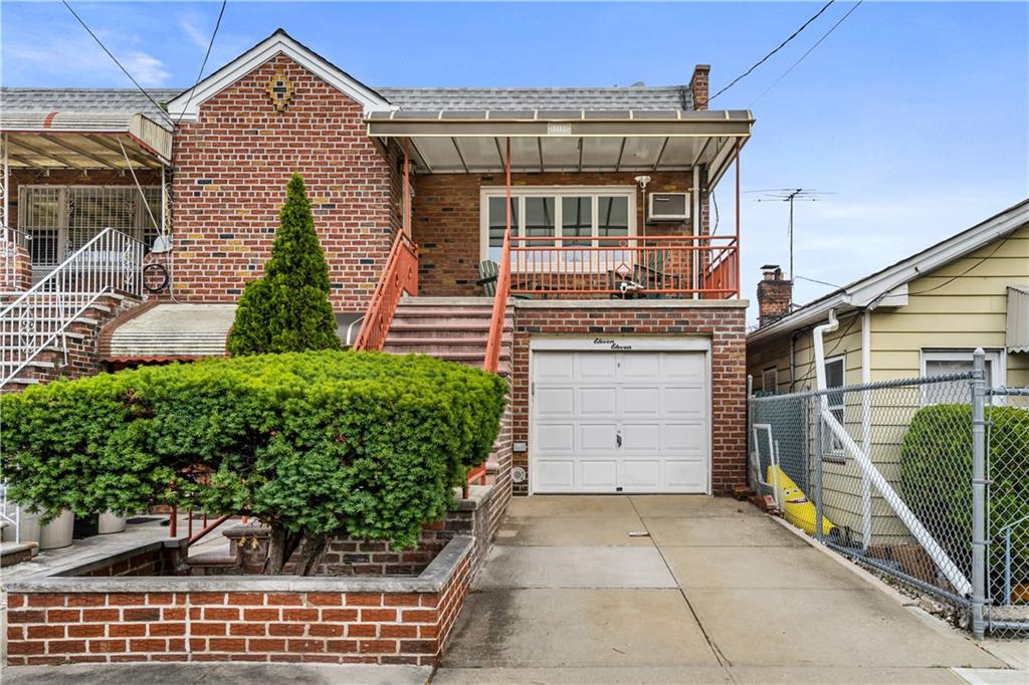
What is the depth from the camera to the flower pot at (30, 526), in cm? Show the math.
Edge pixels: (30, 511), (29, 541)
True size across the view: about 32.4 cm
Size in pixels = sqrt((30 - 29)^2 + (541 - 511)^2) = 30 px
Focal length: about 780 px
Depth = focal length * true size / size in pixels = 780 * 32.4 / 30 = 842.4 cm
